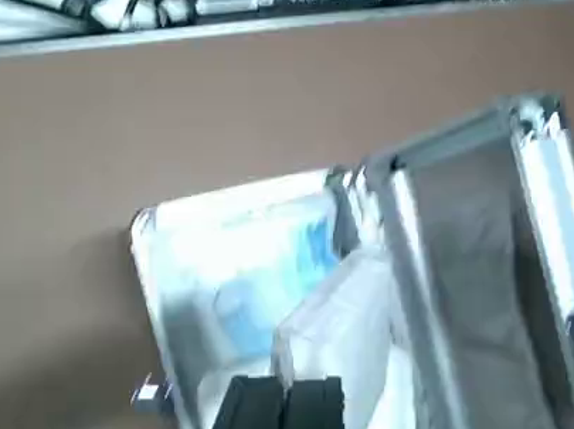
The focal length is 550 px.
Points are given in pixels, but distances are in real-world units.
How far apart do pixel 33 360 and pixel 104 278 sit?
0.083 meters

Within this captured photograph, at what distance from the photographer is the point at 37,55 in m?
0.472

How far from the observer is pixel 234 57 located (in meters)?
0.519

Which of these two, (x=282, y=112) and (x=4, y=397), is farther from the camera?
(x=282, y=112)

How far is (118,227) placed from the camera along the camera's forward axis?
47.3cm

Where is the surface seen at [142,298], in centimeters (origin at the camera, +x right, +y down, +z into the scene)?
(-12.2, 7.1, 47.1)

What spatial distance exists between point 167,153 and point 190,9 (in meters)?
0.136

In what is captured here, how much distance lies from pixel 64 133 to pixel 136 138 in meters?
0.058

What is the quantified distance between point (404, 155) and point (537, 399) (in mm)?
187

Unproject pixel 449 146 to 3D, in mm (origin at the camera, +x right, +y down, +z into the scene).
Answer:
(105, -44, 349)

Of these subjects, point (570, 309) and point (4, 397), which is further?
point (4, 397)

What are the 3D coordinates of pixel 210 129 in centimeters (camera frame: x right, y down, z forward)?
(-6.9, -7.7, 50.5)

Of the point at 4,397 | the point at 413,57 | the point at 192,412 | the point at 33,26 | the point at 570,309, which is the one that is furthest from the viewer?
the point at 413,57

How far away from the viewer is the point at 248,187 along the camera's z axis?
0.397 m

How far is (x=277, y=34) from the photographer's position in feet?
1.749

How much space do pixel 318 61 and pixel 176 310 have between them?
288 millimetres

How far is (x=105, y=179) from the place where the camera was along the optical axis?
0.475 m

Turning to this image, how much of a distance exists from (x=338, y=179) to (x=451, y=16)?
0.956 ft

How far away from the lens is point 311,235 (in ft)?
1.351

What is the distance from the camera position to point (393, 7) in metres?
0.574

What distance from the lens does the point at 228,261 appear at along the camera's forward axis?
0.396m

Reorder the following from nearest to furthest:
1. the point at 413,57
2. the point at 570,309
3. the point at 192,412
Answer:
the point at 570,309 → the point at 192,412 → the point at 413,57
